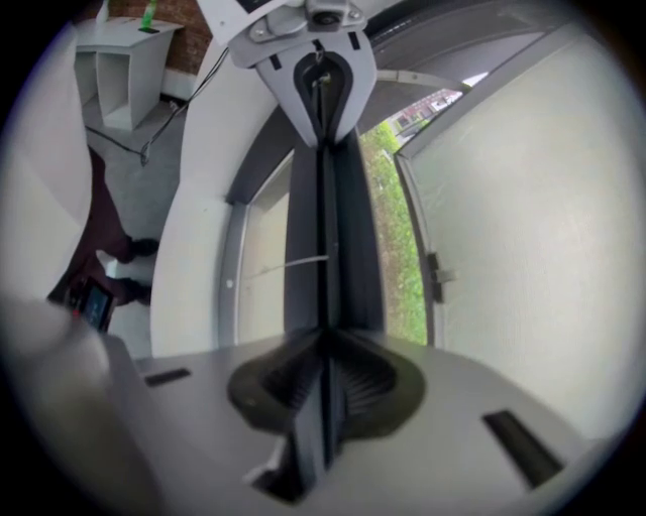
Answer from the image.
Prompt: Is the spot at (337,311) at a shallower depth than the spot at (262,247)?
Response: Yes.

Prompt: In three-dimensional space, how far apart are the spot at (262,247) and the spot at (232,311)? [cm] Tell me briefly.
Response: 33.3 centimeters or so.

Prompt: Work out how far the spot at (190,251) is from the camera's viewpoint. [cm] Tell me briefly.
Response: Looks like 56.4 centimeters.

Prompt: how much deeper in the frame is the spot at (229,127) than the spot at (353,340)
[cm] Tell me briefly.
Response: Around 27.1 centimeters, I think.

